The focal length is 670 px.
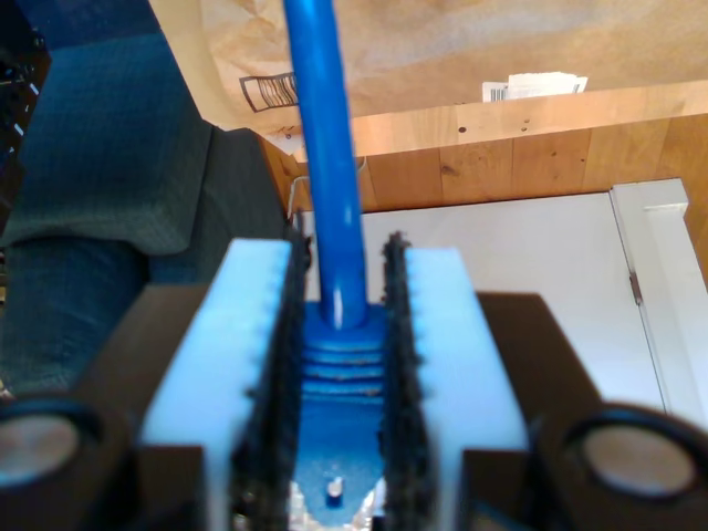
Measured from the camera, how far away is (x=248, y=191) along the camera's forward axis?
1.642 metres

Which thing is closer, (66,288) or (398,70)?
(398,70)

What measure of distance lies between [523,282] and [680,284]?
42.9cm

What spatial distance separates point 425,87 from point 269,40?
0.120 metres

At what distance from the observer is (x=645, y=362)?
181.1 cm

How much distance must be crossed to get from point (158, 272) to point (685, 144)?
1583 mm

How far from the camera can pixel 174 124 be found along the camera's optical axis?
1148mm

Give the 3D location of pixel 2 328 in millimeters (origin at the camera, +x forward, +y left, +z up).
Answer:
(1008, 533, -96)

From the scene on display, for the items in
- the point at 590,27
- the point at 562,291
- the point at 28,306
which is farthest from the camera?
the point at 562,291

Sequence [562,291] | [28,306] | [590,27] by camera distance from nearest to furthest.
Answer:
1. [590,27]
2. [28,306]
3. [562,291]

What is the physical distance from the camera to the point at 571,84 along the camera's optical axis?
0.511 m

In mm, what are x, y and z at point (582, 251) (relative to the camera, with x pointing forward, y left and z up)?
(2041, -665, 35)

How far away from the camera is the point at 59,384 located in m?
0.978

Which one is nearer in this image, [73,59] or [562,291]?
[73,59]

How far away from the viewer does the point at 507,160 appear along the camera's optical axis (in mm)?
2081

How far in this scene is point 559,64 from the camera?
0.487 m

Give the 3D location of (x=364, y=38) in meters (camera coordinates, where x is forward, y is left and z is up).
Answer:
(0.457, -0.002, 0.152)

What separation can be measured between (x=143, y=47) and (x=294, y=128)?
837mm

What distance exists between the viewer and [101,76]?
48.49 inches

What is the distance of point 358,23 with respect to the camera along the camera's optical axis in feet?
1.474

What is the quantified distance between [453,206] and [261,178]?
721mm

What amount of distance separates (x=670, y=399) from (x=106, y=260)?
141.4 centimetres

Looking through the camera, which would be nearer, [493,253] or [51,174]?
[51,174]
